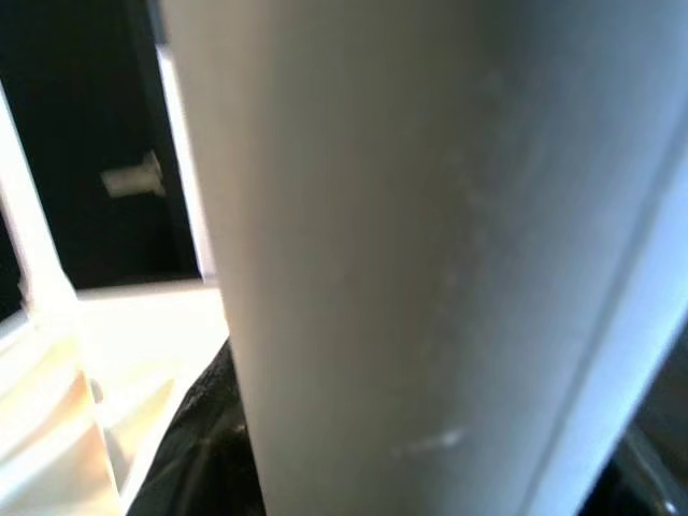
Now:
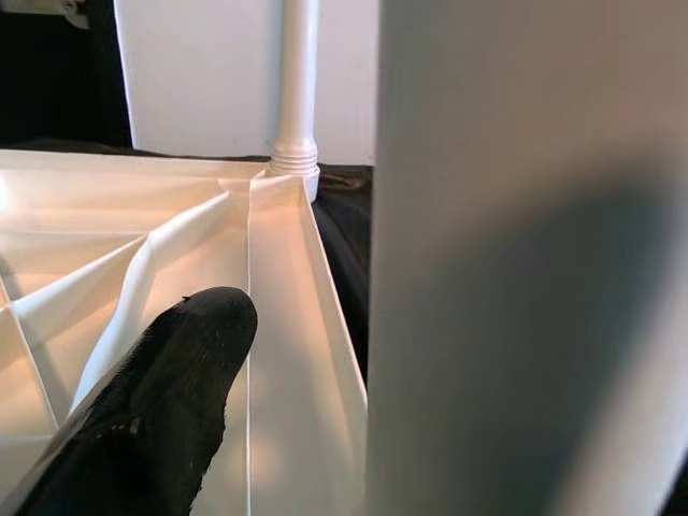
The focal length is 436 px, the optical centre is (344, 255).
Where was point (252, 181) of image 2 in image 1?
hidden
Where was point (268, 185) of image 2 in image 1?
hidden
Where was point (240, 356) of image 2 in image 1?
on the gripper
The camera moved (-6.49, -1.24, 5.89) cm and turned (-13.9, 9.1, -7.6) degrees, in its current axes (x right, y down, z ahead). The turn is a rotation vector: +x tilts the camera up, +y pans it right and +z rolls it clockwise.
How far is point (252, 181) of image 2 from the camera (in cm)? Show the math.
Match in image 1: hidden, so can't triangulate
Estimated depth ≈ 49.6 cm
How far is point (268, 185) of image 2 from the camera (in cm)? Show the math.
Match in image 1: hidden, so can't triangulate
Estimated depth ≈ 50.4 cm
